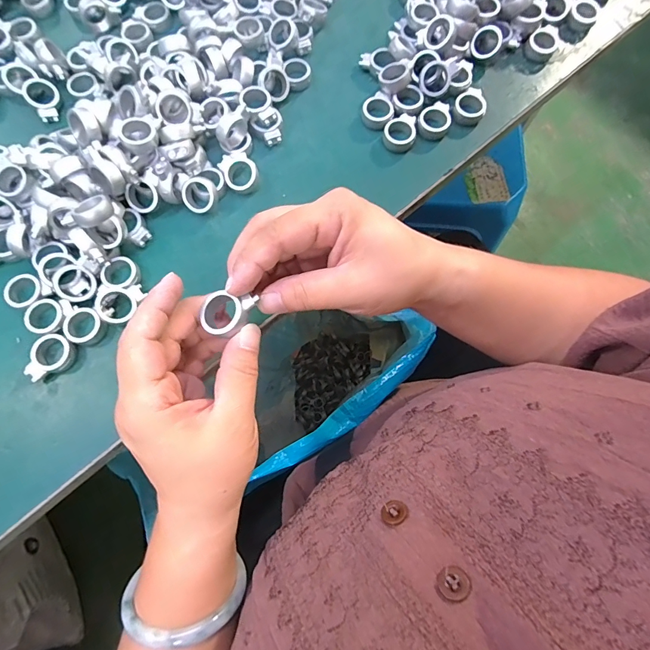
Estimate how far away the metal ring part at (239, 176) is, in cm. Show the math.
Endpoints: (218, 168), (257, 168)
Real size ~ 3.1 cm
Size in the image = 257 - 218 = 39 px
Focal length ~ 380 px
Depth = focal length * real size / size in the image = 380 * 3.1 / 39 = 30.2 cm
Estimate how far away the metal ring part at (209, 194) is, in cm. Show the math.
Endpoints: (199, 176), (199, 214)
Real size ~ 2.9 cm
Size in the image = 214 - 176 = 38 px
Depth = focal length * real size / size in the image = 380 * 2.9 / 38 = 29.0 cm
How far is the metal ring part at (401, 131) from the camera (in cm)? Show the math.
Endpoints: (401, 114), (401, 153)
Real size ~ 3.2 cm
Size in the image = 153 - 114 = 39 px
Depth = focal length * real size / size in the image = 380 * 3.2 / 39 = 31.2 cm
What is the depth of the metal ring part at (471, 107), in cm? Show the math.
Endpoints: (470, 87), (470, 126)
Real size ~ 3.3 cm
Size in the image = 126 - 87 = 39 px
Depth = focal length * real size / size in the image = 380 * 3.3 / 39 = 32.2 cm
